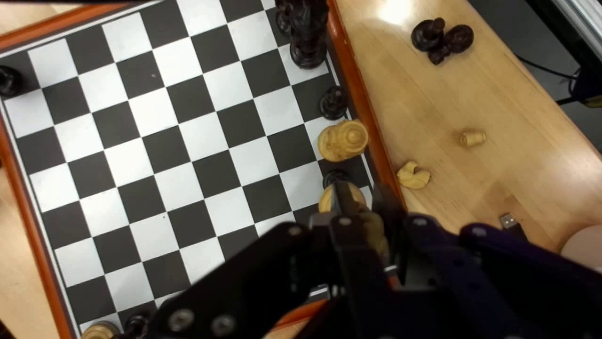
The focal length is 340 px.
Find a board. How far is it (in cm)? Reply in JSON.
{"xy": [207, 137], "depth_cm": 34.3}
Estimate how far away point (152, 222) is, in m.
0.345
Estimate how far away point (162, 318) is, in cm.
8.1
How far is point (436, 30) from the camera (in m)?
0.330
